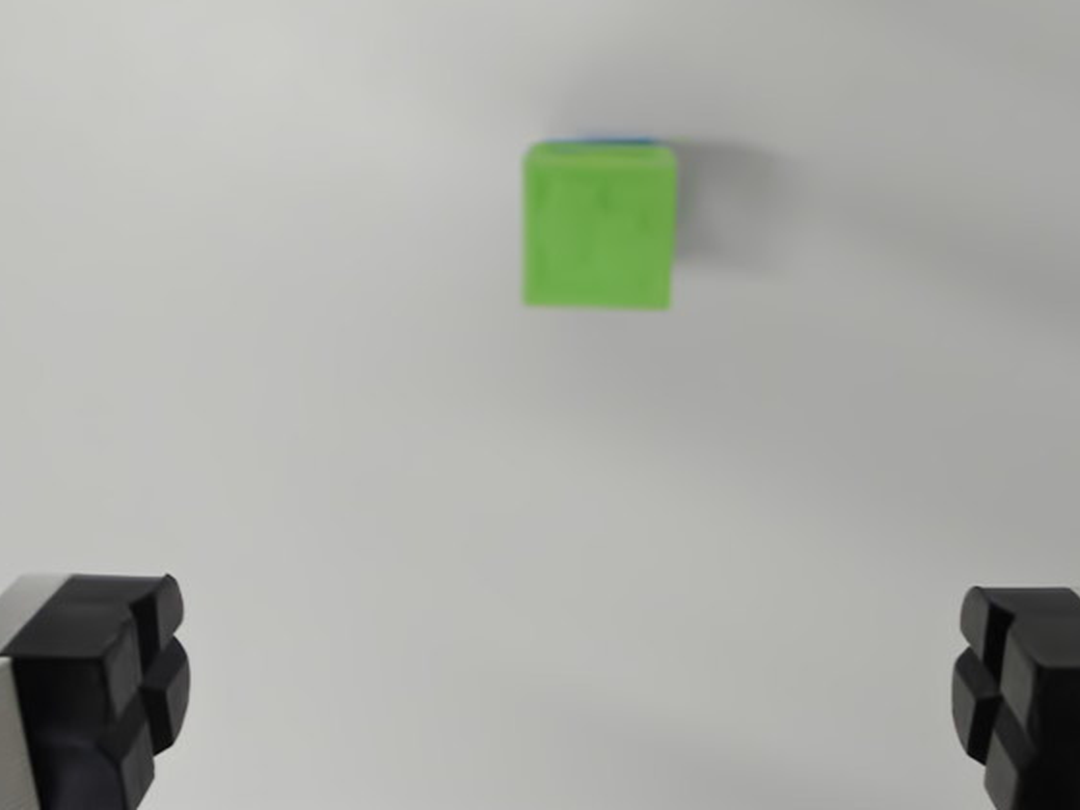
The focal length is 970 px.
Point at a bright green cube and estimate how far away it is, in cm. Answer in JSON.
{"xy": [600, 197], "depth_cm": 34.6}
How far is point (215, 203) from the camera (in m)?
0.456
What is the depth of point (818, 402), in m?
0.475
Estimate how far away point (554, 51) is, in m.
0.434
